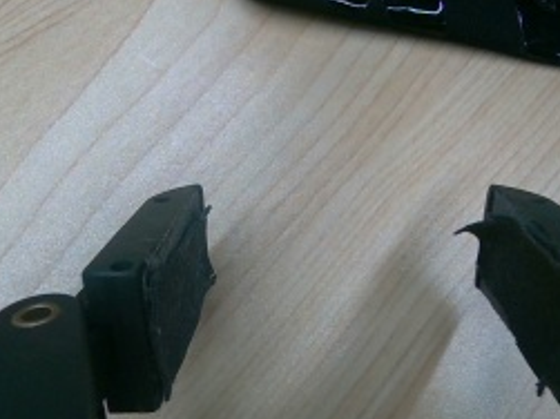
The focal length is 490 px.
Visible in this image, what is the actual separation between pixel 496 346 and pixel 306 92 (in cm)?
7.8

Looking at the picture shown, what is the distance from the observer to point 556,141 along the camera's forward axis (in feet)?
0.42

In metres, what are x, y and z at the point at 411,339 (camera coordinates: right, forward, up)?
(0.030, 0.107, -0.030)

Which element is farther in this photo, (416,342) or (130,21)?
(130,21)

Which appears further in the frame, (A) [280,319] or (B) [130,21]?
(B) [130,21]

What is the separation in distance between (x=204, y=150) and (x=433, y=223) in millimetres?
59

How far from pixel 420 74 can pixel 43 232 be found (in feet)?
0.34

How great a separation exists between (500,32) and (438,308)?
8.0 cm

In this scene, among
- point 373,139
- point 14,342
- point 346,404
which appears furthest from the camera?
point 373,139

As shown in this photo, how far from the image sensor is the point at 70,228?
112mm

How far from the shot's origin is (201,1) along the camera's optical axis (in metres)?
0.14

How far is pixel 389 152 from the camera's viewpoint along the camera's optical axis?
0.404ft

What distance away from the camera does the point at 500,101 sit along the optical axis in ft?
0.43

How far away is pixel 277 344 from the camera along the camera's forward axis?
0.345ft

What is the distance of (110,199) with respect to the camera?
0.12 metres

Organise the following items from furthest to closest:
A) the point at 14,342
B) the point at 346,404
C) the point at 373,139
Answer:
the point at 373,139 > the point at 346,404 > the point at 14,342

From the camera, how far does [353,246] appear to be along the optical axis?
0.374 feet

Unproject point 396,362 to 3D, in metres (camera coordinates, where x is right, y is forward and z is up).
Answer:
(0.026, 0.105, -0.034)

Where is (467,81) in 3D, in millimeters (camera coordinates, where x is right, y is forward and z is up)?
(52, 132, 36)

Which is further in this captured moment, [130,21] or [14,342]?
[130,21]

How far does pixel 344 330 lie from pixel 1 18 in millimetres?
117

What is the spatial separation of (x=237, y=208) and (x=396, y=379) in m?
0.05

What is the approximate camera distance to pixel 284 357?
104mm
